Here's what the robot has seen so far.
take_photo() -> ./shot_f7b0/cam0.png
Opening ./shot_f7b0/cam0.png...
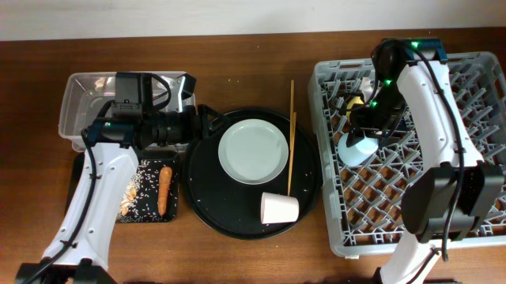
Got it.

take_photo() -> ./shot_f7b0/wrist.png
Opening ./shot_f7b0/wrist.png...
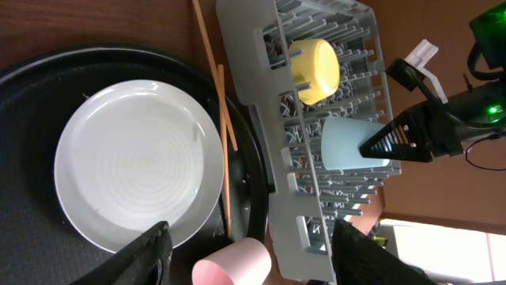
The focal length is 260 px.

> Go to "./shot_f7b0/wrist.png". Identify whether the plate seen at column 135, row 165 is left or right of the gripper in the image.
Left.
